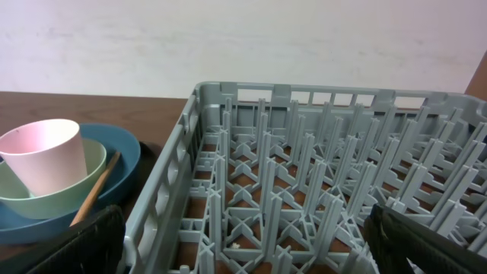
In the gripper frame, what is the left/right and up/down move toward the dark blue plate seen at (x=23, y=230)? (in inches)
You'd move 8 inches left and 4 inches down.
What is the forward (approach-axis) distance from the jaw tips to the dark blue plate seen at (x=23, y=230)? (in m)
Close to 0.09 meters.
